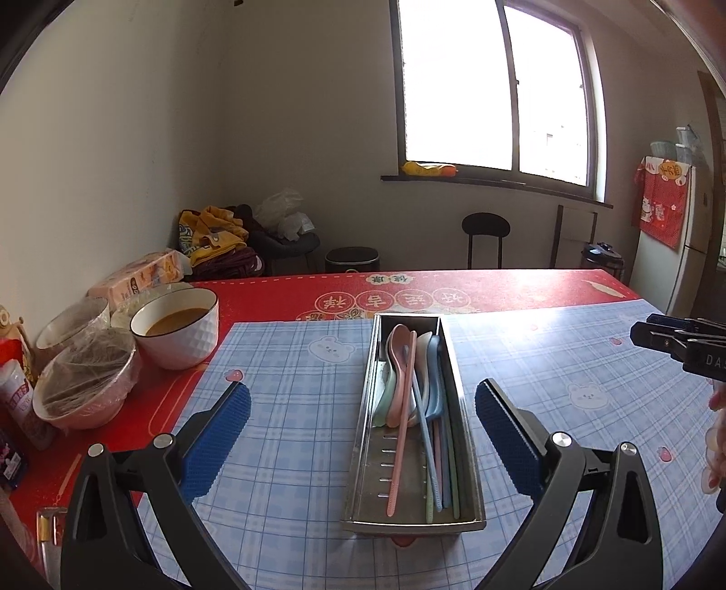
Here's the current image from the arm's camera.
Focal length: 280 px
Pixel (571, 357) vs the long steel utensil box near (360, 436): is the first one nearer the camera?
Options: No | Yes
No

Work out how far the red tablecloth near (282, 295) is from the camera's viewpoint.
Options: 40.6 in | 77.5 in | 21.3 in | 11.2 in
21.3 in

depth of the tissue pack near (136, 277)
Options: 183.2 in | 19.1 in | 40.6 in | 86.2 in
19.1 in

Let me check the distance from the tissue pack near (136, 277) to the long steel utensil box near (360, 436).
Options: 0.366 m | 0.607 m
0.607 m

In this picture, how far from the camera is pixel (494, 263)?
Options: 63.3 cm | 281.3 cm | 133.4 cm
133.4 cm

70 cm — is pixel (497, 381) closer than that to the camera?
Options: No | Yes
Yes

